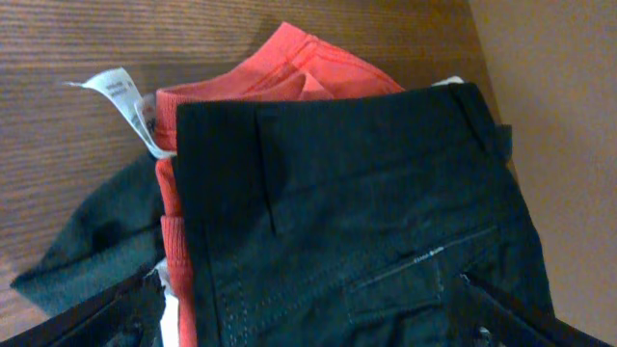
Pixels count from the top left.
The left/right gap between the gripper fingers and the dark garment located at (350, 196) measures 2.3 cm right.
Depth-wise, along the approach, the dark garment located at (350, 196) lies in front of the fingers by 7.0 cm.
